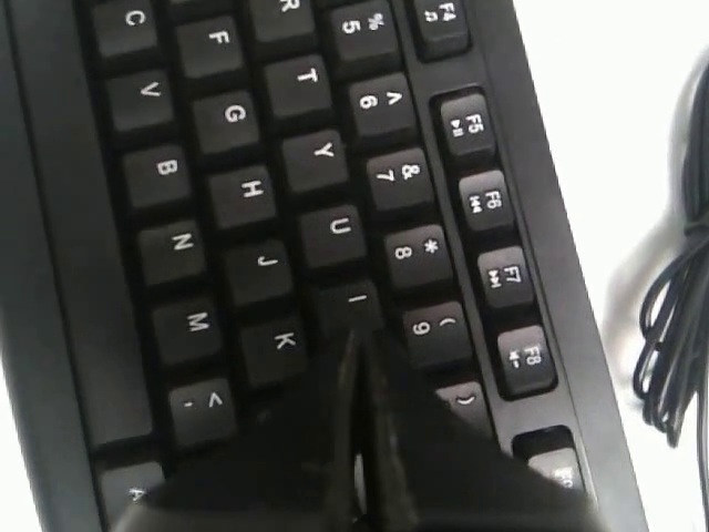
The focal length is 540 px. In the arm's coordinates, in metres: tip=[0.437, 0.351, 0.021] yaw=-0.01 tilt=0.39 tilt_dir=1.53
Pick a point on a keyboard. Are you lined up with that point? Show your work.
Keyboard: pixel (271, 176)
Where the gripper would land: (359, 389)
Offset right in the picture ≈ -0.023 m
Offset up in the picture ≈ 0.051 m
Picture right, in the arm's axes = (cos(yaw), sin(yaw)) = (cos(-0.01), sin(-0.01)) = (1.000, -0.010)
Picture up, in the arm's axes = (-sin(yaw), cos(yaw)) = (0.010, 1.000)
Move = offset right × picture right + offset up × picture up = -0.023 × (1.000, -0.010) + 0.051 × (0.010, 1.000) = (-0.022, 0.051) m
Target = tip + move = (0.437, 0.351) + (-0.022, 0.051) = (0.415, 0.402) m
Length of the move = √((-0.022)² + 0.051²) = 0.056 m
Lined up (within 0.02 m)? 0.056 ≥ 0.02, so no
